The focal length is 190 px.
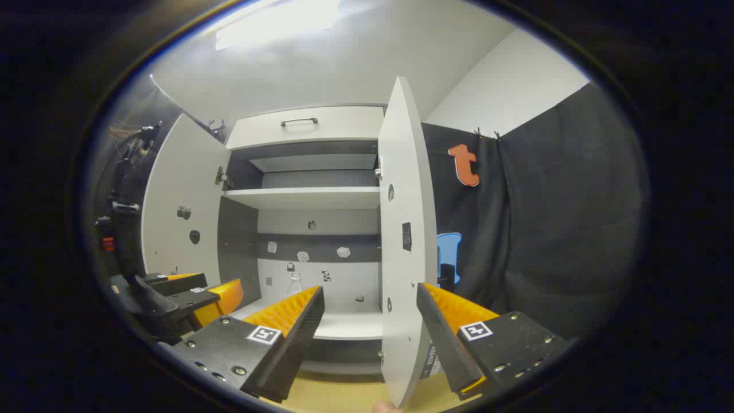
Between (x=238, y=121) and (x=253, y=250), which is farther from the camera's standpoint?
(x=253, y=250)

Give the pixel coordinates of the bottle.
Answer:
[294, 283]

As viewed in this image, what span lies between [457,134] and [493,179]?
41.1 cm

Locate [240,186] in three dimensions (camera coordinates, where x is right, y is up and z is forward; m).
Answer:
(-0.452, 0.097, 0.539)

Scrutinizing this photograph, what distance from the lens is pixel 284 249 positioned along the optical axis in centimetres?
70.1

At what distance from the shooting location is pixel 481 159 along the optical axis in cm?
99.5

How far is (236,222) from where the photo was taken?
52.0 centimetres

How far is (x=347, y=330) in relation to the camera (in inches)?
19.60

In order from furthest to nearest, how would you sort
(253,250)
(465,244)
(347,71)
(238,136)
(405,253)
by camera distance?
1. (347,71)
2. (465,244)
3. (253,250)
4. (238,136)
5. (405,253)

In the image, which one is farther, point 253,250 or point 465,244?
point 465,244

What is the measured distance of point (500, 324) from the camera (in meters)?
0.058

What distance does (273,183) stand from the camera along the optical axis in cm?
72.1

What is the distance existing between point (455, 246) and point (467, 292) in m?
0.329

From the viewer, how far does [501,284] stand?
2.802 feet

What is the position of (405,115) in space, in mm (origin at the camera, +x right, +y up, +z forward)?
(57, 166, 242)

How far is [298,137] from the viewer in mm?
482

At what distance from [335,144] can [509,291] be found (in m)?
1.271

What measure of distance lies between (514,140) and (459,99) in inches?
41.85
